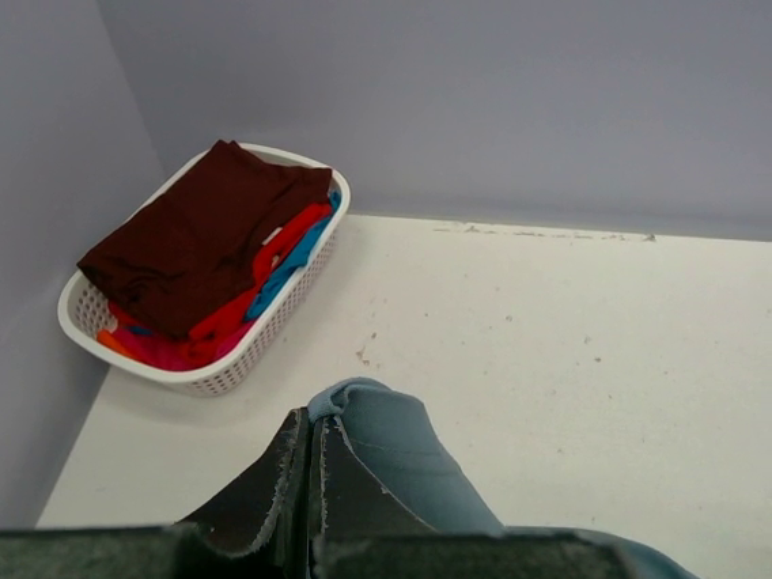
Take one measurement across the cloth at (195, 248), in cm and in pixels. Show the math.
Actual size ≈ 27.7 cm
Opposite edges: (123, 309), (291, 167)
Size in the image = √((291 − 123)² + (309 − 167)²) = 220 px
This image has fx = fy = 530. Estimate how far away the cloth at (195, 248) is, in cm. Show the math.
Depth = focal length × actual size ÷ size in the image = 530 × 27.7 ÷ 220 = 66.7 cm
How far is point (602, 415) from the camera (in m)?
0.557
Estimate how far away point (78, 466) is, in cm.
56.8
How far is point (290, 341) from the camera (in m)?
0.641
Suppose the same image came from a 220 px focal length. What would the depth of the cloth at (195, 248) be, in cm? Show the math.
Depth = focal length × actual size ÷ size in the image = 220 × 27.7 ÷ 220 = 27.7 cm
